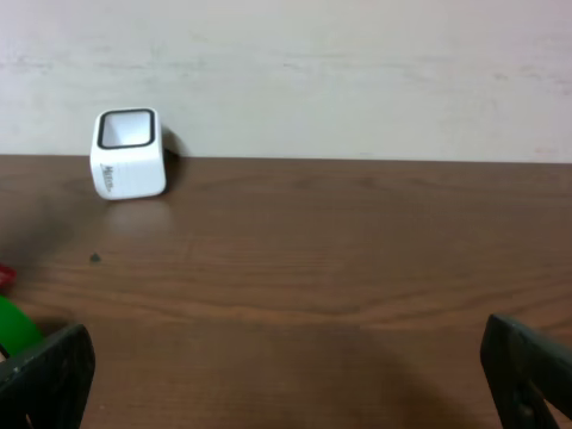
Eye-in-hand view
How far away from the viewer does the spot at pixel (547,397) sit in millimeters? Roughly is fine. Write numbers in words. seventy-three millimetres
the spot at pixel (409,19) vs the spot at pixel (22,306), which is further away the spot at pixel (409,19)
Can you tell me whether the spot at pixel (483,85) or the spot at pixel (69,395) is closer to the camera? the spot at pixel (69,395)
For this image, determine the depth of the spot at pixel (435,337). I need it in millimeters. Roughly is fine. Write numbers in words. three hundred six millimetres
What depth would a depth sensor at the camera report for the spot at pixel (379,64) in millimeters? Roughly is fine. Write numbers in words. five hundred nineteen millimetres
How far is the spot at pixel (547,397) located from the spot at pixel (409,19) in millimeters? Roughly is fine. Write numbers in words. five hundred fourteen millimetres
